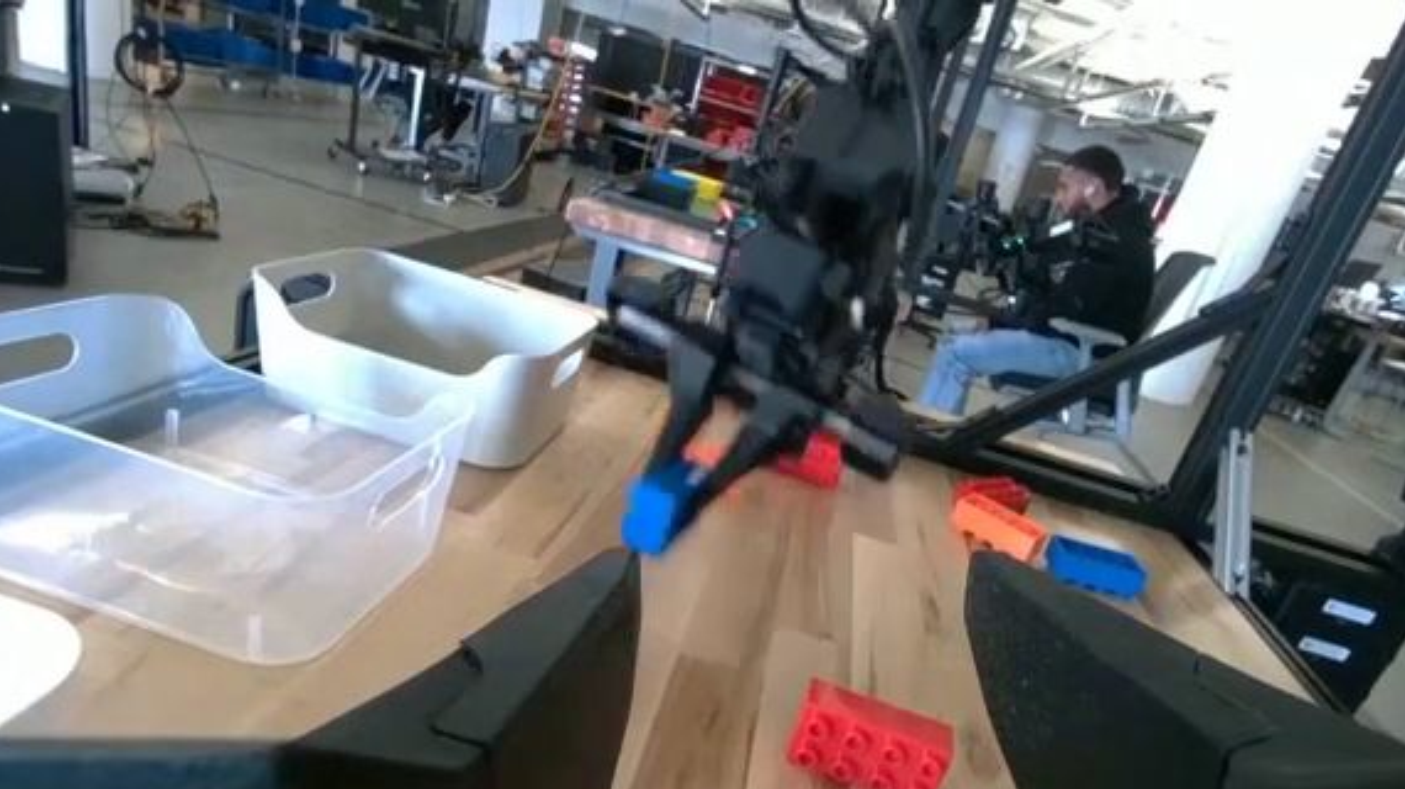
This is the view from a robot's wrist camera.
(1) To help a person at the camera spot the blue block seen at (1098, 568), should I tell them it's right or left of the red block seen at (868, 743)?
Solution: Right.
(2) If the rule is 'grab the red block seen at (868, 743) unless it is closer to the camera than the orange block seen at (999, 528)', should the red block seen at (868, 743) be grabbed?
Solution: No.
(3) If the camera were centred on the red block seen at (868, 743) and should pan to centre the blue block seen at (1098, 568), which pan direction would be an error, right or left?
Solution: Left.
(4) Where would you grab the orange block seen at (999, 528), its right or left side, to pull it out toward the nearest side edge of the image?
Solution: Right.
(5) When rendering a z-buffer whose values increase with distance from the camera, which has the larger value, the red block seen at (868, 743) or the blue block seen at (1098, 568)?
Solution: The blue block.
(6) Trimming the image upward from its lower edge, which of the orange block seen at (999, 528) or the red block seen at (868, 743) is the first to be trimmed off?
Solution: The red block.
